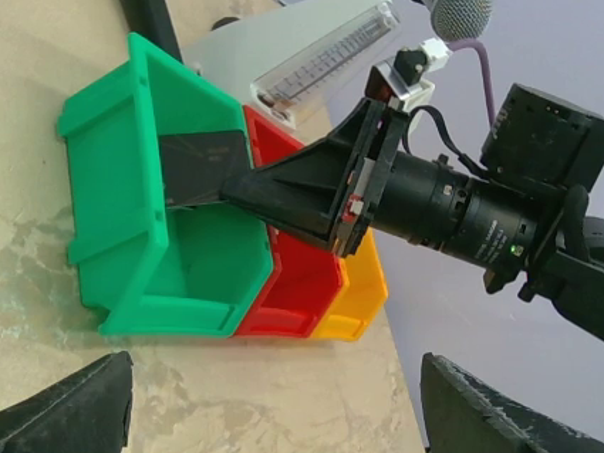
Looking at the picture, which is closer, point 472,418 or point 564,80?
point 472,418

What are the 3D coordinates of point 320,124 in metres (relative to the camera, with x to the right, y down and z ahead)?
(0.028, -0.152, 0.847)

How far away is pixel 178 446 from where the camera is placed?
370 mm

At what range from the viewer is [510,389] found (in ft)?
2.491

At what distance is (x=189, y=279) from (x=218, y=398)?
0.096 metres

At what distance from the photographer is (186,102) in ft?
1.356

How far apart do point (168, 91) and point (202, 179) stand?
0.224 feet

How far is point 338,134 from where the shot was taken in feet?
1.251

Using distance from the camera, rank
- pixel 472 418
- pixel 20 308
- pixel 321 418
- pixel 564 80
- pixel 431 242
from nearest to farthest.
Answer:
pixel 472 418 → pixel 20 308 → pixel 431 242 → pixel 321 418 → pixel 564 80

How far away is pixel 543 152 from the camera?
0.343 m

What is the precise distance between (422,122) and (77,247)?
2.018ft

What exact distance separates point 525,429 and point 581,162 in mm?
296

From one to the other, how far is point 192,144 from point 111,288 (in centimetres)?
12.3

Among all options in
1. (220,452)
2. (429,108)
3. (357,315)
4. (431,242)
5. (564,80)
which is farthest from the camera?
(564,80)

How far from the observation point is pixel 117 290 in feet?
1.057

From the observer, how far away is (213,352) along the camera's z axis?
439 millimetres

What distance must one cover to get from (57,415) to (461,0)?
1.542ft

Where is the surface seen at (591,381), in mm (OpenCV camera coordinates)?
(385, 205, 715)

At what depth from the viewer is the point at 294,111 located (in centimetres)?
54.5

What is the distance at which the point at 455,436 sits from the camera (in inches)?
4.40

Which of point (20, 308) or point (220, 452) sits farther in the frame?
point (220, 452)

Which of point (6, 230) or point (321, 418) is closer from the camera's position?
point (6, 230)

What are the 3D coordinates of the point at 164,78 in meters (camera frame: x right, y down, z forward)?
(-0.093, -0.099, 0.381)
